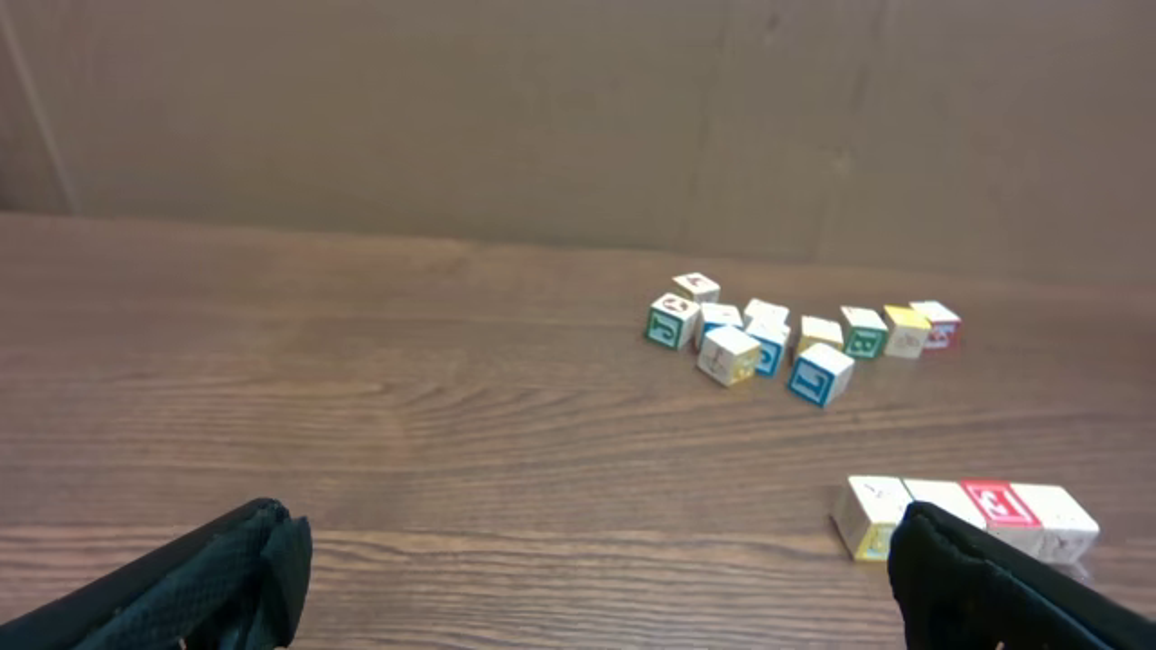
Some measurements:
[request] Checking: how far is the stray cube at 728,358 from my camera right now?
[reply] Maybe 414 millimetres.
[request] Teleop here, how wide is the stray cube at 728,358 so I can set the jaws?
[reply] The stray cube at 728,358: about 40 millimetres.
